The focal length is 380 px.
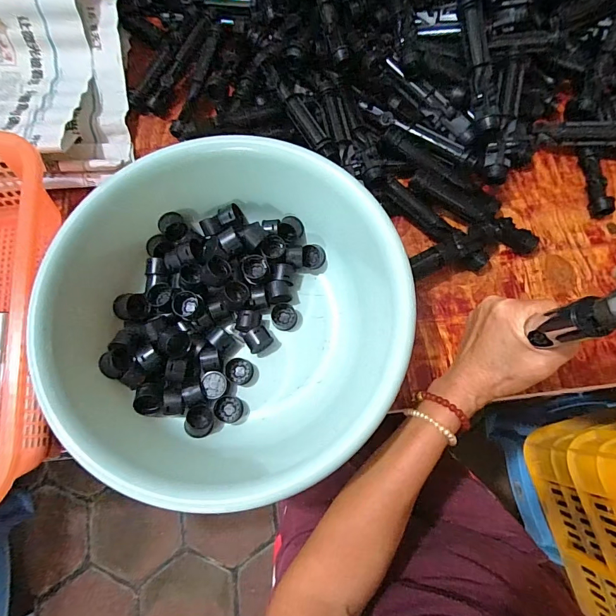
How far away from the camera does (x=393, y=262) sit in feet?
1.023

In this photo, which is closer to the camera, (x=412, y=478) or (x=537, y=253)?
(x=412, y=478)

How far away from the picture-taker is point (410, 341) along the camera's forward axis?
0.953ft

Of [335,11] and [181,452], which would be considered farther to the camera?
[335,11]

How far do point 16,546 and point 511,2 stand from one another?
4.752 feet

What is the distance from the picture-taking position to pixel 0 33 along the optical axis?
1.453 feet

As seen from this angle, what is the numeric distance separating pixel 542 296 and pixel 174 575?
1.013m

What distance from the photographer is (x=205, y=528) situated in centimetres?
94.2

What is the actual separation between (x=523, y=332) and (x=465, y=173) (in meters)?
0.198

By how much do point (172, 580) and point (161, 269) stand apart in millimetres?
894

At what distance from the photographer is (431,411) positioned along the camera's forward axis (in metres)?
0.316

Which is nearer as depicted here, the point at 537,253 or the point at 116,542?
the point at 537,253

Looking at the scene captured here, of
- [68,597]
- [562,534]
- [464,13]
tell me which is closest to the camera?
[464,13]

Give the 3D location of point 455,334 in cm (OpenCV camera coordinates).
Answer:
(15.0, 2.8, 38.8)

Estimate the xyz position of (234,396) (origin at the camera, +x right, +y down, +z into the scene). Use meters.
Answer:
(-0.071, 0.086, 0.368)

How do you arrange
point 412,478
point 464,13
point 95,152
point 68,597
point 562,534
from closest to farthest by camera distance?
point 412,478 → point 464,13 → point 95,152 → point 562,534 → point 68,597

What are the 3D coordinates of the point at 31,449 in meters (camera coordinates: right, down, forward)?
(-0.229, 0.118, 0.314)

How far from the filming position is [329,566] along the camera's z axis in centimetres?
28.4

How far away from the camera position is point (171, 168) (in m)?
0.345

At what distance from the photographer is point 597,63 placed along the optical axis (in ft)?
1.359

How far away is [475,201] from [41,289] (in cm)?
42.2

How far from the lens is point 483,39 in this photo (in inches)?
15.05

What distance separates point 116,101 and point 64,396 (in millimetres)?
358
